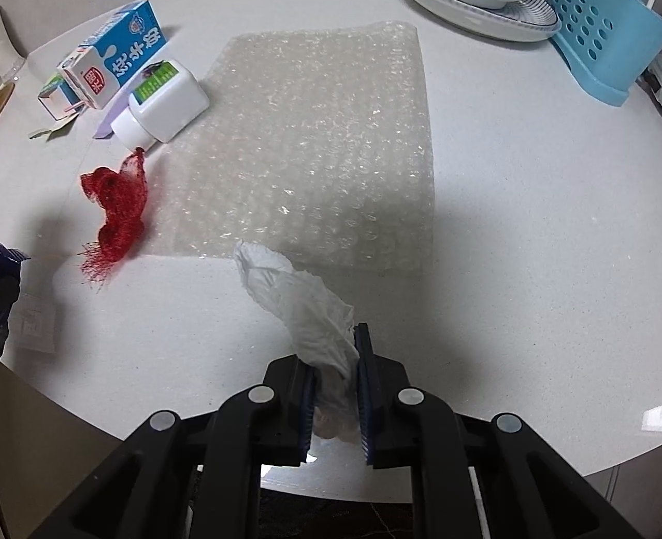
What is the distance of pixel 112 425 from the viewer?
14.9cm

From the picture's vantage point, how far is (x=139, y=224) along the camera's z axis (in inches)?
6.70

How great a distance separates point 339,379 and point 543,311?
0.138 m

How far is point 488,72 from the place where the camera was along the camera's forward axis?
8.51 inches

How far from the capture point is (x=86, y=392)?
6.11 inches

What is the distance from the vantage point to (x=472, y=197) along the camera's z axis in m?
0.180

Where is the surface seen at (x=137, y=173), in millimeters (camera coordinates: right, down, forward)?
(-124, -60, 170)

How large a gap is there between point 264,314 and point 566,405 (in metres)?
0.188

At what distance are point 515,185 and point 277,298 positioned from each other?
6.69 inches

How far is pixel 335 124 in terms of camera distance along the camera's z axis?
7.85 inches

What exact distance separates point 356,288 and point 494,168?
0.124m

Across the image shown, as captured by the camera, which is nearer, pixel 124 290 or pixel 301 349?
pixel 301 349

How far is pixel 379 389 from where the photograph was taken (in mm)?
79

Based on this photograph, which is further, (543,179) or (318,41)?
(318,41)

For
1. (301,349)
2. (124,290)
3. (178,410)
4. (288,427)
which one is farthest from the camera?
(124,290)

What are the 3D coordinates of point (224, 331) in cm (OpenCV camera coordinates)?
(-5.8, 3.4, 16.4)

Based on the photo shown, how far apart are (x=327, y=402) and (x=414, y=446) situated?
0.041 meters

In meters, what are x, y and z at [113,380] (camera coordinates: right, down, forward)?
(-0.136, 0.071, 0.158)

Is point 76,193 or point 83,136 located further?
point 83,136

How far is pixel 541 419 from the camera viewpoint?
141 mm

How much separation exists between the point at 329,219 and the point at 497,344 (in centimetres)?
11.8

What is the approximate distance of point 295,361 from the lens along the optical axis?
0.095 m

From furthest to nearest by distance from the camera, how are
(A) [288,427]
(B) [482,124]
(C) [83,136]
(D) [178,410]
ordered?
(C) [83,136]
(B) [482,124]
(D) [178,410]
(A) [288,427]
